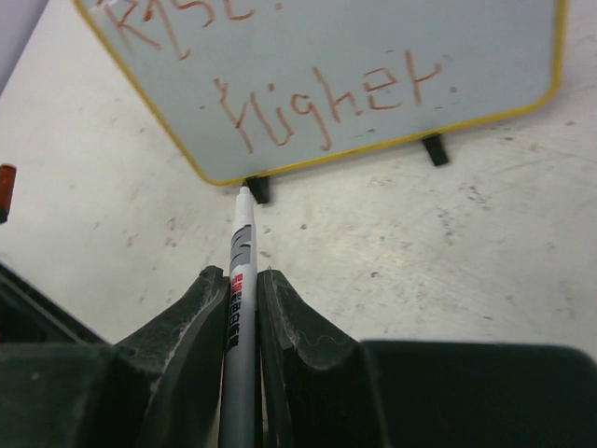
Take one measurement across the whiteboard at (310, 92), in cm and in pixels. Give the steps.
True size ≈ 31.2 cm
Opposite edges: (139, 92), (554, 92)
Size in the image = 554 − 139 = 415 px
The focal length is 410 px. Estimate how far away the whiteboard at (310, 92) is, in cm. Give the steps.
Distance = focal length × true size ÷ size in the image = 410 × 31.2 ÷ 415 = 30.8 cm
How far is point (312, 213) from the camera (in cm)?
37.5
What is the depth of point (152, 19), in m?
0.28
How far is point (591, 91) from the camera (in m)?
0.30
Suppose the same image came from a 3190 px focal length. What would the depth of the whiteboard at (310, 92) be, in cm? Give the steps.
Distance = focal length × true size ÷ size in the image = 3190 × 31.2 ÷ 415 = 239.8 cm
